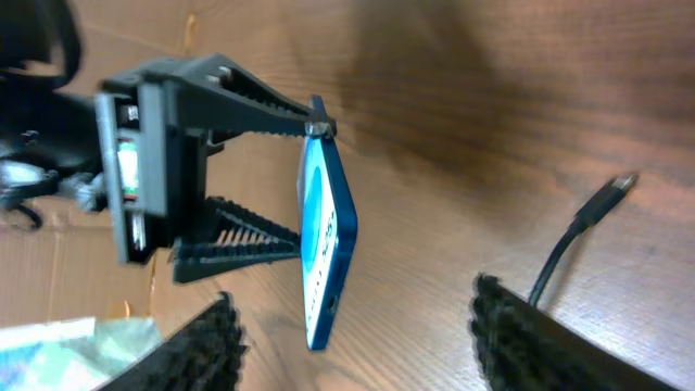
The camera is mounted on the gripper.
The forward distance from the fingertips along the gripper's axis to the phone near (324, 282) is 0.035 m.
